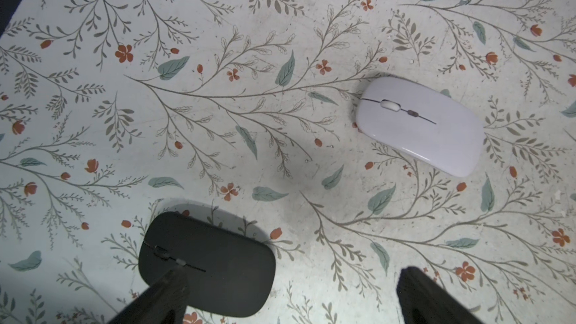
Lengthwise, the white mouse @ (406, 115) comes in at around 10.7 centimetres.
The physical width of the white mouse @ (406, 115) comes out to 5.5 centimetres.
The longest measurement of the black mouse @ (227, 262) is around 10.7 centimetres.
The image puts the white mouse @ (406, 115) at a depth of 18.2 centimetres.
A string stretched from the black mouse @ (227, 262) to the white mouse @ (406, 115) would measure 18.0 centimetres.
